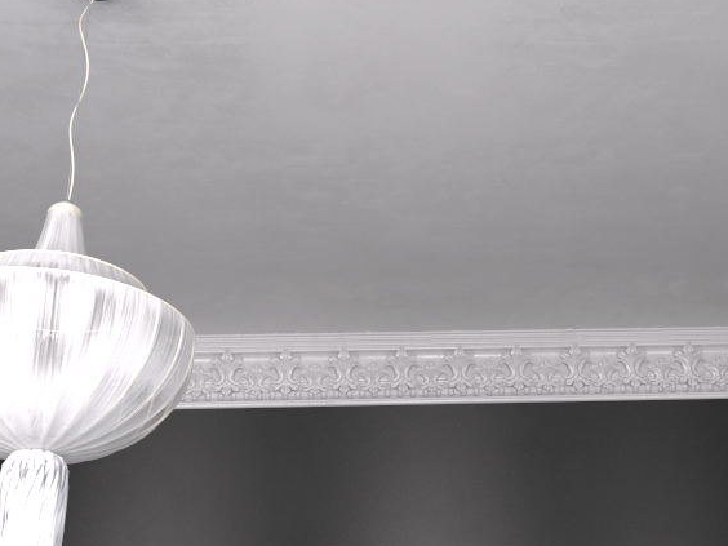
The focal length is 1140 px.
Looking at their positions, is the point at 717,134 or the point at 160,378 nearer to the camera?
the point at 160,378

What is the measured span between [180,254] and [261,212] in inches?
22.6

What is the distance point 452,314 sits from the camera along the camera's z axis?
6.15 metres

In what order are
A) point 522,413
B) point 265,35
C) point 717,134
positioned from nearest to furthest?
1. point 265,35
2. point 717,134
3. point 522,413

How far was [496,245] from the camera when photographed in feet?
18.0

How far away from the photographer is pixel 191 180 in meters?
4.97

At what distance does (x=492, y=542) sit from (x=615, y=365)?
1225mm

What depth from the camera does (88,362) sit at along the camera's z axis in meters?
2.88

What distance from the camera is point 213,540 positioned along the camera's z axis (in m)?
5.95

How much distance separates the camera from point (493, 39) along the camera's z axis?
13.6 feet

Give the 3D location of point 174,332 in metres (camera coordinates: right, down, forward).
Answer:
(-0.50, 0.16, 3.06)

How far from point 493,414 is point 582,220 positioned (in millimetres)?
1441

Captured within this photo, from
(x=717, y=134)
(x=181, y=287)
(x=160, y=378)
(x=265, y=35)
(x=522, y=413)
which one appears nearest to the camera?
(x=160, y=378)

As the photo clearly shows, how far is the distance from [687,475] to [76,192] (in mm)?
3451

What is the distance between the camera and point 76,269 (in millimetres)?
3022

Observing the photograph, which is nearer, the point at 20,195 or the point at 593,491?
the point at 20,195

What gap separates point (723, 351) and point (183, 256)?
3.03 meters

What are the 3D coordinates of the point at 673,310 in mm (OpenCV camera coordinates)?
(1678, 202, 6119)

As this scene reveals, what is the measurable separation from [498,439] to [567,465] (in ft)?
1.30

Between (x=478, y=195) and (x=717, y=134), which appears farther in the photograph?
(x=478, y=195)

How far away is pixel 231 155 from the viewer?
189 inches

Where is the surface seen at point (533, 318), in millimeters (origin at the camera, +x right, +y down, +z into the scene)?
(926, 246, 6196)

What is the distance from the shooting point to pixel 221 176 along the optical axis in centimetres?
494
